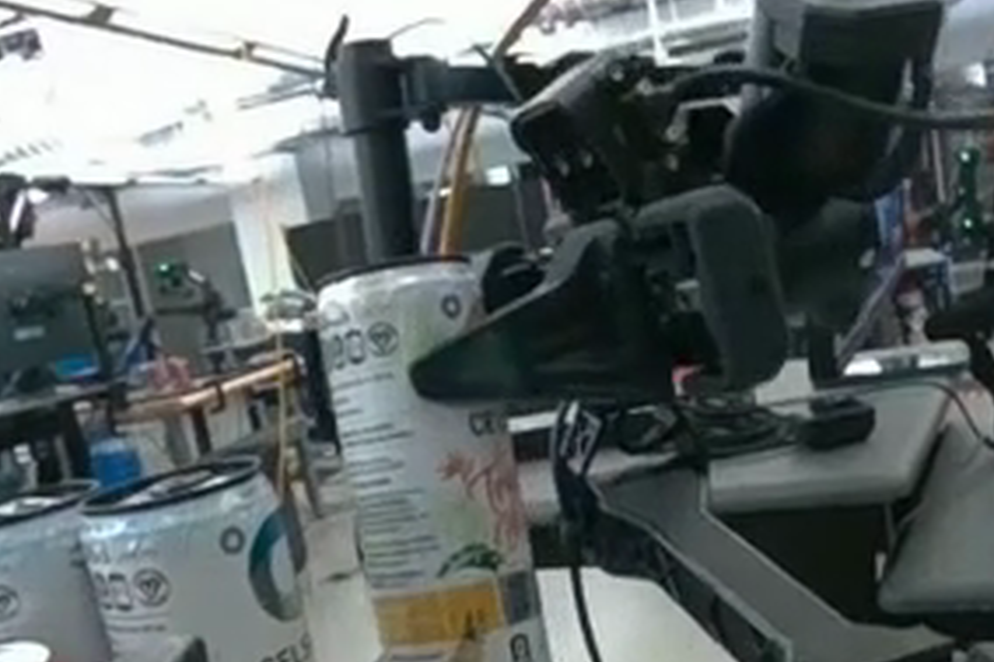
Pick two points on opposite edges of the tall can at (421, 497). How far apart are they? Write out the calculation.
Actual size ≈ 5.3 cm
Edge pixels: (358, 510), (517, 480)
Size in the image = √((517 − 358)² + (510 − 480)²) = 162 px
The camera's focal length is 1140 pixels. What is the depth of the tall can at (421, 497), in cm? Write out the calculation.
Depth = focal length × actual size / size in the image = 1140 × 5.3 / 162 = 37.3 cm
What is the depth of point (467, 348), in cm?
36.0
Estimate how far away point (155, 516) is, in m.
0.313
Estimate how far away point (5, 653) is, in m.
0.313
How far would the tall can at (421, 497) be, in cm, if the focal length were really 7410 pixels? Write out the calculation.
Depth = focal length × actual size / size in the image = 7410 × 5.3 / 162 = 242.4 cm
